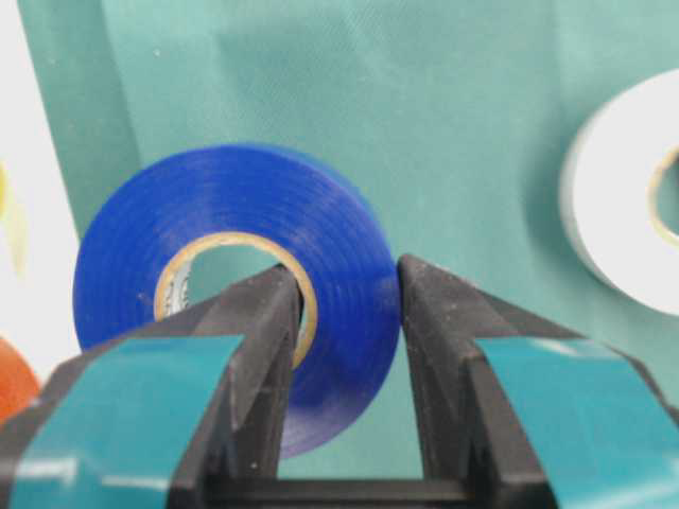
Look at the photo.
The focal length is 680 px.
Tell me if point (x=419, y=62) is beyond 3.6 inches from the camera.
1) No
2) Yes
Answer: 2
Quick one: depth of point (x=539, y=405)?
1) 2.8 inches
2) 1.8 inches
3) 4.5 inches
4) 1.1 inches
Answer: 1
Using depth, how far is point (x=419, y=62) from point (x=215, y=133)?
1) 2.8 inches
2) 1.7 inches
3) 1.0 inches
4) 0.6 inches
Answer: 1
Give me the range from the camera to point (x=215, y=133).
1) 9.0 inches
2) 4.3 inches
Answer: 1
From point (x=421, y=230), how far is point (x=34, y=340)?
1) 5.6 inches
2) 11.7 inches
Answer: 1
